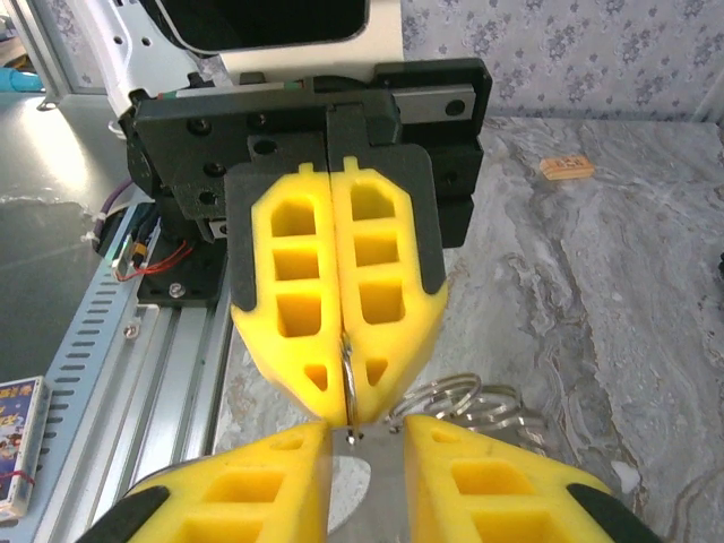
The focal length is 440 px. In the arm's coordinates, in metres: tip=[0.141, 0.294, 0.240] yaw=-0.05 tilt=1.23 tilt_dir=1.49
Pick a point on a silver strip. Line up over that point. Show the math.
Silver strip: at (425, 104)
Spot straight below the gripper: (368, 439)
Error right in the image: about 0.015 m
Error up in the image: about 0.086 m
Image right, in the arm's axes = (cos(yaw), sin(yaw)) = (cos(-0.05), sin(-0.05)) = (0.999, -0.050)
Image up, in the arm's axes = (-sin(yaw), cos(yaw)) = (0.050, 0.999)
Move = error right * image right + error up * image up = 0.015 * (0.999, -0.050) + 0.086 * (0.050, 0.999) = (0.019, 0.085) m
Target = tip + move = (0.141, 0.294) + (0.019, 0.085) = (0.160, 0.379) m
Distance to move = sqrt(0.019^2 + 0.085^2) = 0.087 m
Lined up before the move (within 0.02 m)? 0.087 >= 0.02, so no
